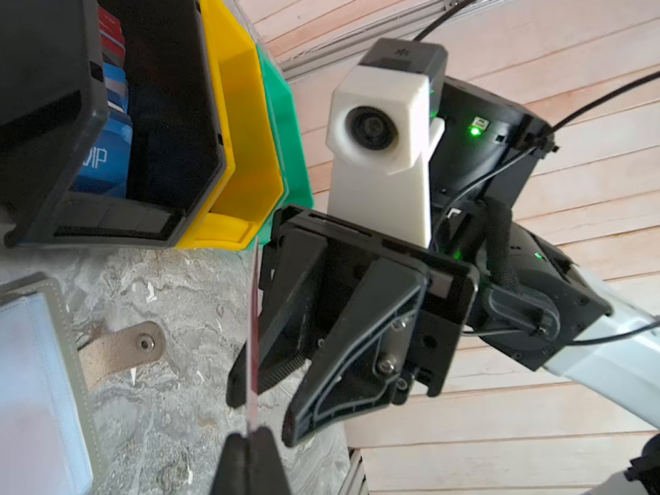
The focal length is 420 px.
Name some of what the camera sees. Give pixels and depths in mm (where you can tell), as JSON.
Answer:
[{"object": "yellow bin", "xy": [238, 119]}, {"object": "thin grey booklet-style card holder", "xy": [61, 340], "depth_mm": 195}, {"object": "black plastic bin", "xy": [22, 53], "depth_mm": 161}, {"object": "blue card", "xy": [104, 158], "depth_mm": 232}]

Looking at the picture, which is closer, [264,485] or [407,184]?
[264,485]

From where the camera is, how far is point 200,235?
0.974 feet

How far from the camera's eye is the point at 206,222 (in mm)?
295

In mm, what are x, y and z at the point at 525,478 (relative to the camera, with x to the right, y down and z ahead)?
(307, 351, 801)

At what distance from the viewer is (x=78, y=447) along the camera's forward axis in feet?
0.64

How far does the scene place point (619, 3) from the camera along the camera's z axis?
31.51 inches

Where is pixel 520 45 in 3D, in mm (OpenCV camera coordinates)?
(335, -348, 829)

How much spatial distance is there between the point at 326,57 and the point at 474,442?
730mm

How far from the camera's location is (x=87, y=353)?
8.52 inches

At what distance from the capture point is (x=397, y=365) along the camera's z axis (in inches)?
8.02

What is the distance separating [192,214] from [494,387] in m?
0.70

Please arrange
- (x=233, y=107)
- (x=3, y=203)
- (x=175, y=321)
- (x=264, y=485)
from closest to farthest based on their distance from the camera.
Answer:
(x=264, y=485), (x=3, y=203), (x=175, y=321), (x=233, y=107)

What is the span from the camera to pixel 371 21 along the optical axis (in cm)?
84.5

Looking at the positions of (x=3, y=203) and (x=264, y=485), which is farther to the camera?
(x=3, y=203)

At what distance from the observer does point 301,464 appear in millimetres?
521

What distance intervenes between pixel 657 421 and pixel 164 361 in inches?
13.03

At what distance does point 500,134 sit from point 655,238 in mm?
685
